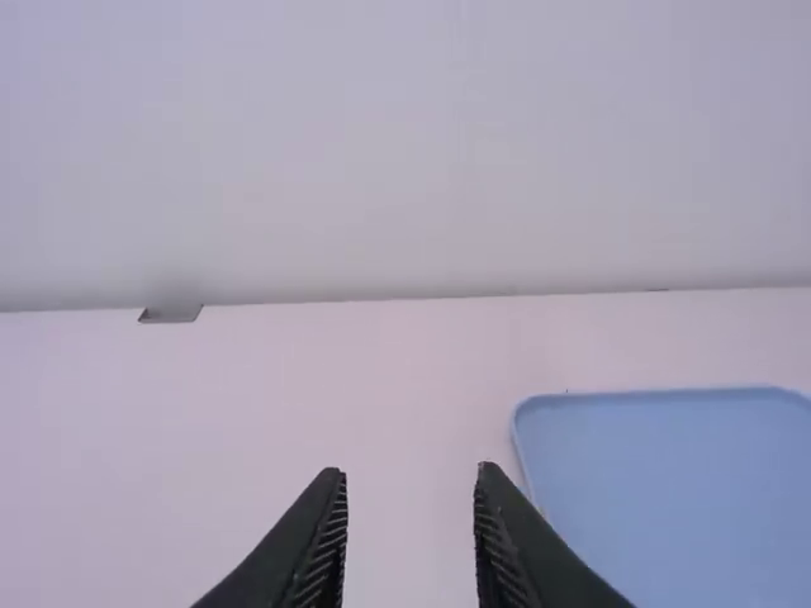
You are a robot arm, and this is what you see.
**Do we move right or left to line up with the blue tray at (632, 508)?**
right

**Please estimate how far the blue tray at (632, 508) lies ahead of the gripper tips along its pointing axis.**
roughly 18.7cm

